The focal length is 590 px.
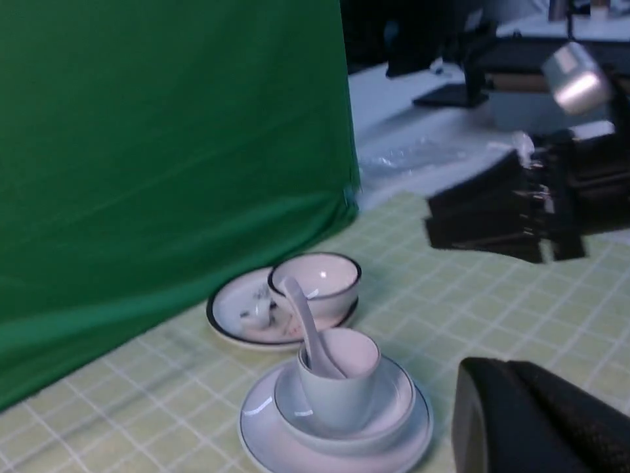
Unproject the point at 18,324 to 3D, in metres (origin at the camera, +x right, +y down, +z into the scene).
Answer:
(-0.317, 0.094, 0.617)

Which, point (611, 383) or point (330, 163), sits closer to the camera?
point (611, 383)

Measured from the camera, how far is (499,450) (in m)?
0.087

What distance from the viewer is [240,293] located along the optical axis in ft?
2.513

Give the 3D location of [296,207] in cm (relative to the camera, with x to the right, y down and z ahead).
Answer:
(-2.7, -4.4, 88.5)

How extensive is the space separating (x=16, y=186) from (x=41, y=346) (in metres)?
0.177

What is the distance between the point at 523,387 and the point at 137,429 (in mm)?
544

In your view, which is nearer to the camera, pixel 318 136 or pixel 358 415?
pixel 358 415

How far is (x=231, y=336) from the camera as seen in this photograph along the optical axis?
674mm

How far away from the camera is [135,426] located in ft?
1.899

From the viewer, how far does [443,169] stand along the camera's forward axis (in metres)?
1.177

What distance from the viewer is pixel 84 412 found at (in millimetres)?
602

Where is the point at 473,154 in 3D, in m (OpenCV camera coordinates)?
(0.324, -0.168, 1.244)

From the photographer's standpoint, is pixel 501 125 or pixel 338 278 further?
pixel 501 125

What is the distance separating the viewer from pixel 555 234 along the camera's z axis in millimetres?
375

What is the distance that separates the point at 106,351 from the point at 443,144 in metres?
0.877

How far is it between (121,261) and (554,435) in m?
0.656

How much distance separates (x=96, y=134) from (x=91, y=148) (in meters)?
0.017

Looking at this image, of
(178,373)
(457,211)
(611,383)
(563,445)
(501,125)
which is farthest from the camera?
(501,125)

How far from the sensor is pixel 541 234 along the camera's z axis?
38.1 centimetres

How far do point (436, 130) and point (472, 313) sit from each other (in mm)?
773

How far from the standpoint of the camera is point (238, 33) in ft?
2.410

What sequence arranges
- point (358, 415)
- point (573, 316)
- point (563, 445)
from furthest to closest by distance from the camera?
point (573, 316) → point (358, 415) → point (563, 445)
